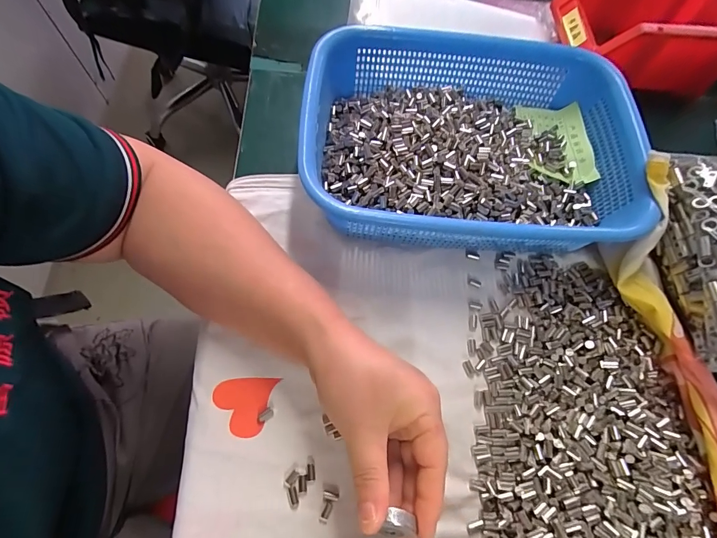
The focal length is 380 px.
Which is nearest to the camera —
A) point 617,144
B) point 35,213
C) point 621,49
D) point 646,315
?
point 35,213

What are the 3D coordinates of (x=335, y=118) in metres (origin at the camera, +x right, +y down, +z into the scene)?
(-0.022, -0.147, 0.371)

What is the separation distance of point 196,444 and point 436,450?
169 mm

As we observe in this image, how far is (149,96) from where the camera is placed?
1.101 m

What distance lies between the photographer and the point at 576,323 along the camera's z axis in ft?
1.022

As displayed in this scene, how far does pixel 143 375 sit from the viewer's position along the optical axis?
1.365ft

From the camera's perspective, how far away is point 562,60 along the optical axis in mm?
359

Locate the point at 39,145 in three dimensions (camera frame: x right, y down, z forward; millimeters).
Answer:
(-174, -67, 207)

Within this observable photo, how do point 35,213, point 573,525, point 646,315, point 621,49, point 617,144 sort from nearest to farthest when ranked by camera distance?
1. point 35,213
2. point 573,525
3. point 646,315
4. point 617,144
5. point 621,49

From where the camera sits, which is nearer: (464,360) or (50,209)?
(50,209)

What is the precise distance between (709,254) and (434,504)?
0.249 meters

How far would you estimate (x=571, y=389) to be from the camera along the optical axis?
0.958 ft

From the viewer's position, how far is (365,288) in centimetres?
32.0

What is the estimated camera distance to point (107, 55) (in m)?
1.016

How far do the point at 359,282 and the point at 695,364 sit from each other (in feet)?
0.821

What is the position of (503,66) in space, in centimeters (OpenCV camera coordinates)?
(14.1, -19.8, 37.1)

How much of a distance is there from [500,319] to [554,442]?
0.098m

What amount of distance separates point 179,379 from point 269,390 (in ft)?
0.620

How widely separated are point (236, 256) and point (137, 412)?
26.0 cm

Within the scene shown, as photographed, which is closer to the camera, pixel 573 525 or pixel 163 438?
pixel 573 525

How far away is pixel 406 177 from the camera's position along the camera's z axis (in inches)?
12.86

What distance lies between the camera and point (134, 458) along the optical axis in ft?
1.285

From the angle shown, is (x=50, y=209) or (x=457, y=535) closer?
(x=50, y=209)
